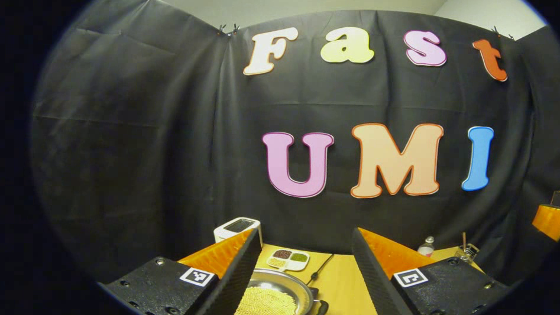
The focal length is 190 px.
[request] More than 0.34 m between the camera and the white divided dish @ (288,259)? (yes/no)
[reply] Yes.
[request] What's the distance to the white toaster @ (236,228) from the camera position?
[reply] Roughly 0.706 m.
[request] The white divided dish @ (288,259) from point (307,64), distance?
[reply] Roughly 0.932 m.
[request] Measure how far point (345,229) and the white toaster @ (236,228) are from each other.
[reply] Roughly 0.435 m.
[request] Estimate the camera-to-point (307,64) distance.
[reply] Roughly 0.720 m.
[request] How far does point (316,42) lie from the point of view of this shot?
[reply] Roughly 0.700 m.
